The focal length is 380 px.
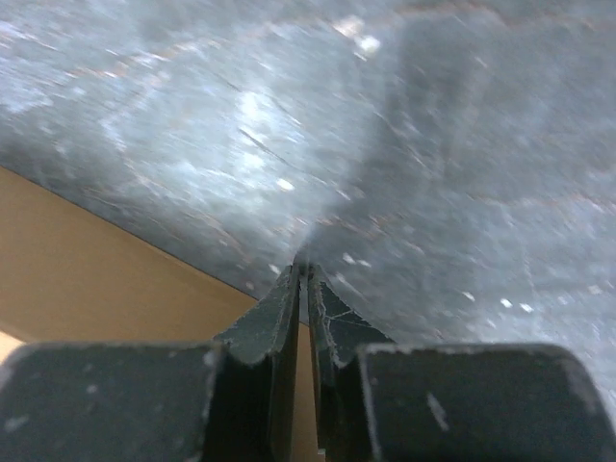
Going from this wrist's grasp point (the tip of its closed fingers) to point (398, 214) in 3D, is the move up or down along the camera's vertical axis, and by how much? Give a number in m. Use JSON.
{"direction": "up", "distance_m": 0.023}

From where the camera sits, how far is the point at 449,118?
0.367 feet

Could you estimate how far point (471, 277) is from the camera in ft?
0.45

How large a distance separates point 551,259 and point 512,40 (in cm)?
7.3

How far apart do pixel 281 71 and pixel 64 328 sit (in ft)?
0.35

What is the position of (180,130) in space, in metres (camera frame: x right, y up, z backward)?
(-0.045, 0.036, -0.131)

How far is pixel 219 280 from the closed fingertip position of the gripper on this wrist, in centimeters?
4.0

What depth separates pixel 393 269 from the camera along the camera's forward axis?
0.468ft

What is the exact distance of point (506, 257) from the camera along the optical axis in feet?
0.43

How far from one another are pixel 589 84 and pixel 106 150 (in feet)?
0.52

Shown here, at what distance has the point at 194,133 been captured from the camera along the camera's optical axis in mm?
131

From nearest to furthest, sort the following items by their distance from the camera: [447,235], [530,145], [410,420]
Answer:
[410,420] → [530,145] → [447,235]

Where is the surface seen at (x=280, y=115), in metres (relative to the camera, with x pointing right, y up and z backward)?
(-0.009, 0.038, -0.122)

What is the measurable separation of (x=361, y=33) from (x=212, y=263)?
0.10 metres

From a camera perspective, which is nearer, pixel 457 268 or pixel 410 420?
pixel 410 420

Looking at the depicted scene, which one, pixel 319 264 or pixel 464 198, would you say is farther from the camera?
pixel 319 264

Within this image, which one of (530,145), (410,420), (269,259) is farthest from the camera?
(269,259)

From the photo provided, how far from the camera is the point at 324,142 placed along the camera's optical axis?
0.404 ft

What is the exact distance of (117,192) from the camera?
0.494 ft

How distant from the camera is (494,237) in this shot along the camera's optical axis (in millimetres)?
128

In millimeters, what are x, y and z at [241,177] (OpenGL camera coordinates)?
(-24, 20, -136)

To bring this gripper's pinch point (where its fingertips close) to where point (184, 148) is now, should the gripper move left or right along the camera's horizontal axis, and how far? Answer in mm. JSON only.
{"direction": "left", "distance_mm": 43}

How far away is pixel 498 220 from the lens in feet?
0.41

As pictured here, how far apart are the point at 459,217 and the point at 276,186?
0.210 ft

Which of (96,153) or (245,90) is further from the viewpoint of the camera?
(96,153)

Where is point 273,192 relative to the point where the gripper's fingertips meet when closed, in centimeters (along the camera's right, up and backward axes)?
(-1.1, 3.1, 1.3)

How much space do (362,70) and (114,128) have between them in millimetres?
91
